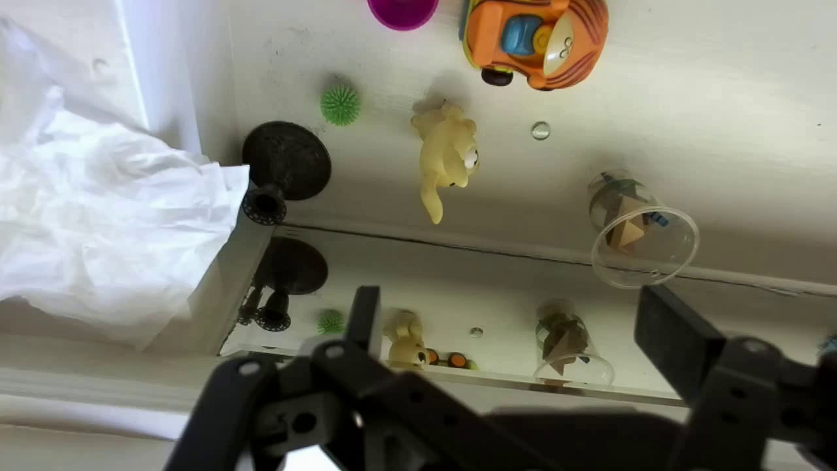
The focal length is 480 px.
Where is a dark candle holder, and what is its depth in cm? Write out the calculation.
Location: (291, 272)
Opposite edges: (266, 330), (306, 242)
Size in the image = √((306 − 266)² + (330 − 242)²) = 97 px
Real size ≈ 11.5 cm
Distance = focal length × real size / size in the image = 480 × 11.5 / 97 = 56.9 cm
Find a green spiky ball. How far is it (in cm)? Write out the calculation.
Location: (341, 102)
Opposite edges: (340, 85), (340, 125)
Size in the image = 125 − 85 = 40 px
Real size ≈ 3.7 cm
Distance = focal length × real size / size in the image = 480 × 3.7 / 40 = 44.4 cm
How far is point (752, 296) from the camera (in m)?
0.620
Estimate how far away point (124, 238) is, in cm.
30.6
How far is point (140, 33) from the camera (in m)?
0.256
